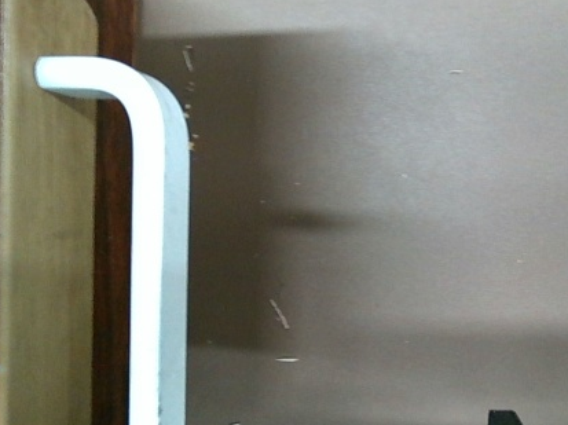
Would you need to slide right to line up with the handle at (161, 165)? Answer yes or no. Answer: no
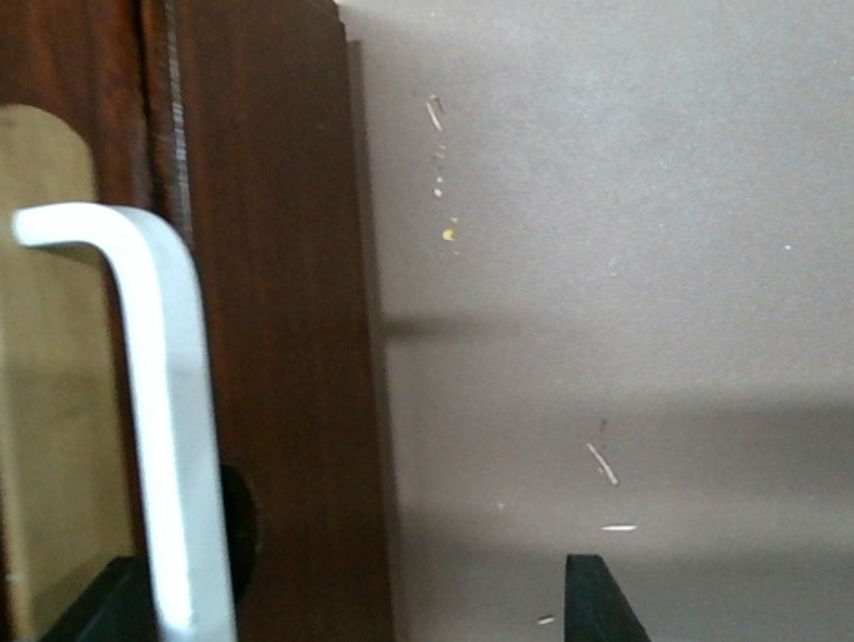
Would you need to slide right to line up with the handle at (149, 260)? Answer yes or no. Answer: no
